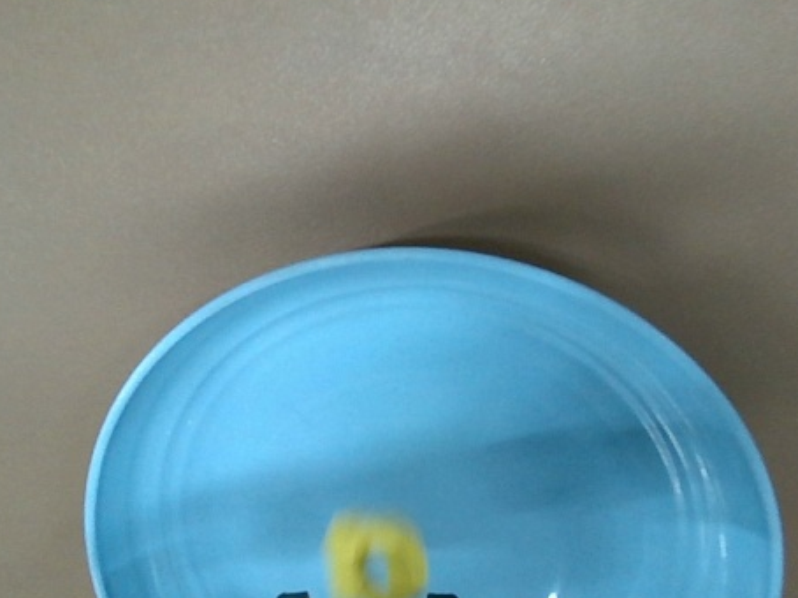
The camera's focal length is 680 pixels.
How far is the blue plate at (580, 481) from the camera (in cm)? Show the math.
True size ≈ 18.8 cm
Edge pixels: (90, 564), (760, 460)
Size in pixels = √((760 - 90)² + (564 - 460)²) = 678 px
Distance = focal length · true size / size in pixels = 680 · 18.8 / 678 = 18.9 cm
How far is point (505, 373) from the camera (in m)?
0.188
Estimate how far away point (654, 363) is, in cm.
16.8
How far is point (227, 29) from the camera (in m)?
0.171
